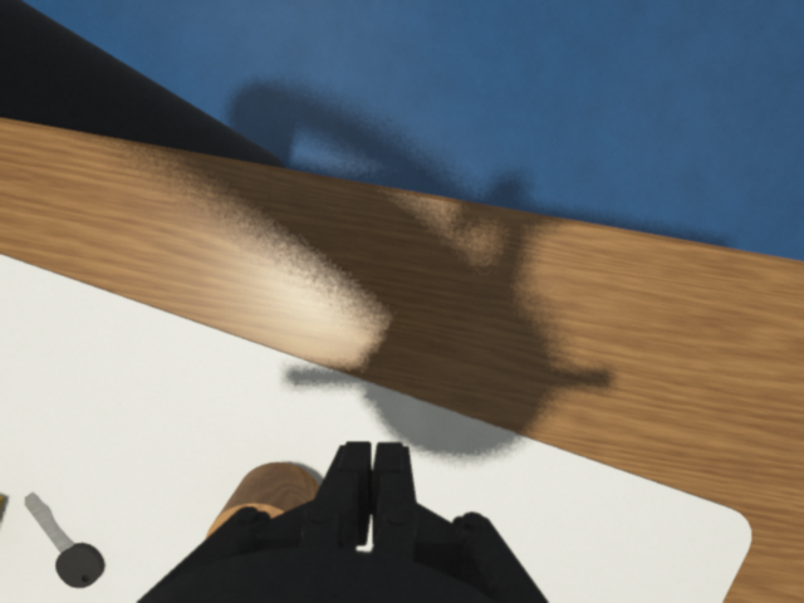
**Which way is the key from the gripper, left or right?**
left

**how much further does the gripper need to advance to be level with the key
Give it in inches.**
3.1

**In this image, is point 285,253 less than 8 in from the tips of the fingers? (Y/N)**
Y

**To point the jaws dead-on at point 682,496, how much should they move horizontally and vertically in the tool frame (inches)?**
right 5.4; down 2.3

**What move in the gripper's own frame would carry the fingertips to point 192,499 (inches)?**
left 3.7; down 2.4; forward 3.3

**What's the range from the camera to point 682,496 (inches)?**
9.0

